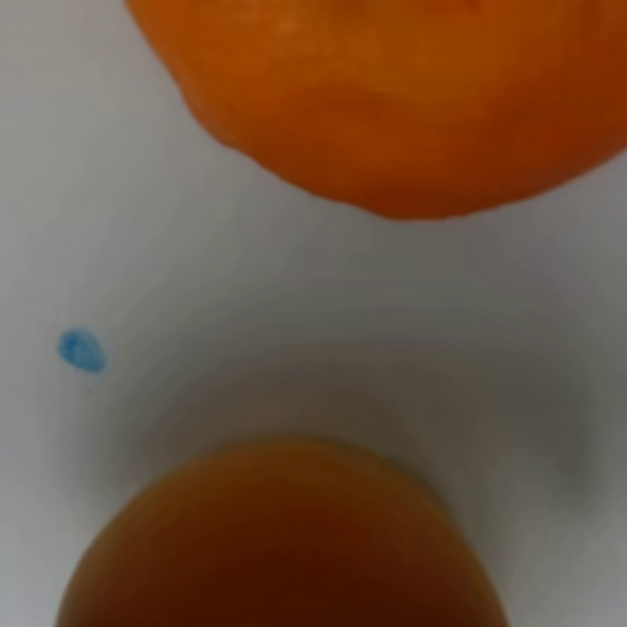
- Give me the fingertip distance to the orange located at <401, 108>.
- approx. 6.6 cm
